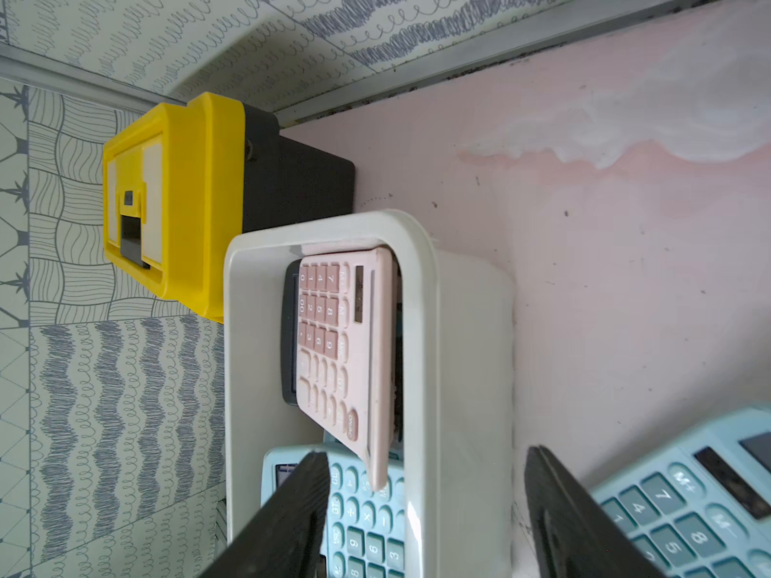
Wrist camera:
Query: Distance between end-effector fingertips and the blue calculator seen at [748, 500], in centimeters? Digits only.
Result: 17.4
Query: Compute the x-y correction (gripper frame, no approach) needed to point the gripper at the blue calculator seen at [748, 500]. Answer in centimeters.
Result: right 15.6 and down 7.0
